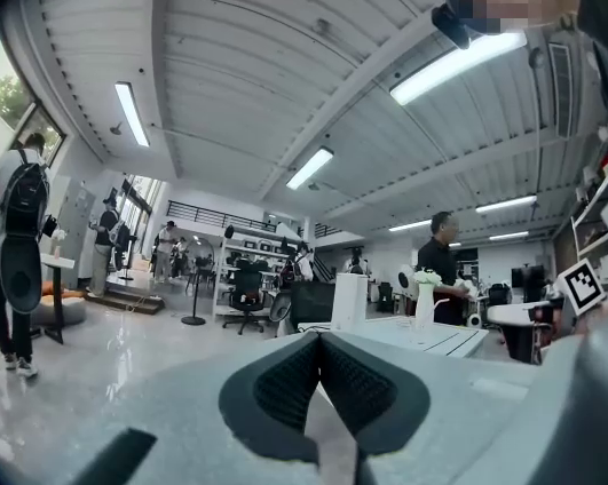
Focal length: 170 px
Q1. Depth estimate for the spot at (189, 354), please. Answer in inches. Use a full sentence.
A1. The distance from the camera to the spot at (189, 354) is 63.9 in.

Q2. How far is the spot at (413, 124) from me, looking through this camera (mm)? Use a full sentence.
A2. The camera sees the spot at (413, 124) at a depth of 1675 mm.

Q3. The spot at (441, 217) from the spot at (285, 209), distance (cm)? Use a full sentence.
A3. The actual distance between the spot at (441, 217) and the spot at (285, 209) is close to 376.7 cm.

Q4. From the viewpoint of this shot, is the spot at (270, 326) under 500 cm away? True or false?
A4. True.

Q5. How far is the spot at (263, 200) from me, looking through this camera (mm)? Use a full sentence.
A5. The spot at (263, 200) appears at a camera distance of 4265 mm.

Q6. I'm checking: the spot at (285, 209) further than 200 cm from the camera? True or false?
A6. True.

